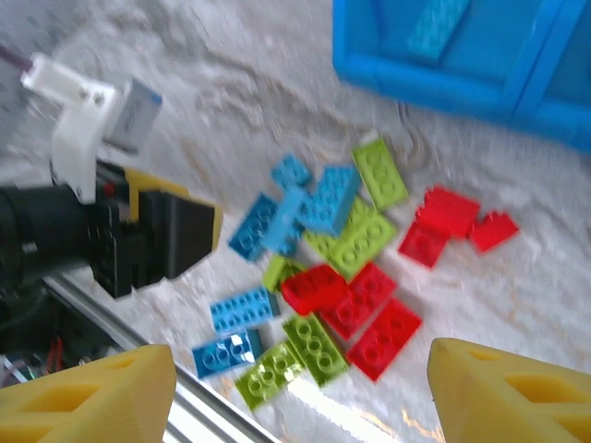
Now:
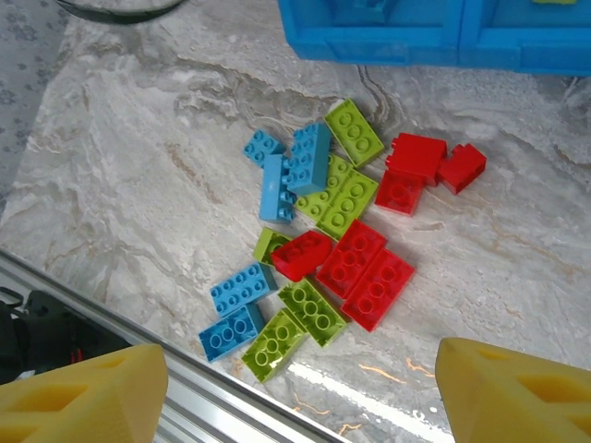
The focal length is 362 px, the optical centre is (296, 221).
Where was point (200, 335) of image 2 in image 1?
[193, 349]
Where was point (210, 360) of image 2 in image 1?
[200, 376]
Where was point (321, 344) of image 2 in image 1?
[319, 383]
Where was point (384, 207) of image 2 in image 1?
[404, 255]
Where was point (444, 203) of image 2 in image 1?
[466, 263]
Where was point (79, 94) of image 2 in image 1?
[93, 66]
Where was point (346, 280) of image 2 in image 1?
[352, 321]
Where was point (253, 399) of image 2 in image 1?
[238, 422]
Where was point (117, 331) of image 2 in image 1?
[104, 327]
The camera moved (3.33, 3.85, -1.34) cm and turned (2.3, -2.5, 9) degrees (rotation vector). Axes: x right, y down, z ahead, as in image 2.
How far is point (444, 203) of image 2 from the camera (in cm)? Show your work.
Match in image 1: (466, 263)
Lens distortion: small
Corrected for the turn = (466, 263) rotated by (-2.3, 2.5, -9) degrees = (492, 250)
Shift in x = 492 - 444 = 48 px
Pixels from centre = 492 - 296 = 196 px
Depth = (focal length · move right - pixels from centre · move ahead) / shift = (362 · 3.33 - 196 · (-1.34)) / 48 = (1205.46 - (-262.64)) / 48 = 1468.1 / 48 = 30.6 cm
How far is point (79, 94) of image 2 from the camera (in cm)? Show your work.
Match in image 1: (93, 66)
Lens distortion: small
Corrected for the turn = (93, 66) rotated by (-2.3, 2.5, -9) degrees = (96, 117)
Shift in y = 117 - 94 = 23 px
Pixels from centre = 117 - 221 = -104 px
Depth = (focal length · move down - pixels from centre · move ahead) / shift = (362 · 3.85 - (-104) · (-1.34)) / 23 = (1393.7 - 139.36) / 23 = 1254.34 / 23 = 54.5 cm
